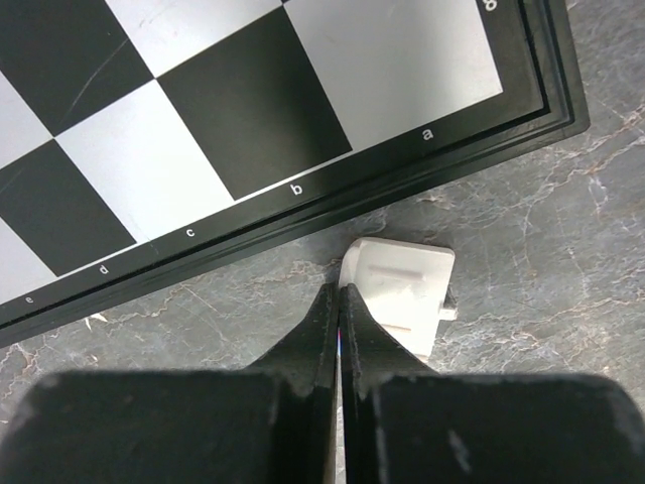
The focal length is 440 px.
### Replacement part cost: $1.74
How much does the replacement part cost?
The replacement part costs $1.74.

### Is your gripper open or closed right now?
My gripper looks closed, with its two fingertips meeting in the middle.

### Distance of the small white plastic cover at (403, 287) from the lens (centimeters)? Return JSON.
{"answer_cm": 14.4}

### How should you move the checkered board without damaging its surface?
I should grip it gently by its raised border and avoid dragging anything hard across the squares.

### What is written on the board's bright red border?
The border is black, with small white letters.

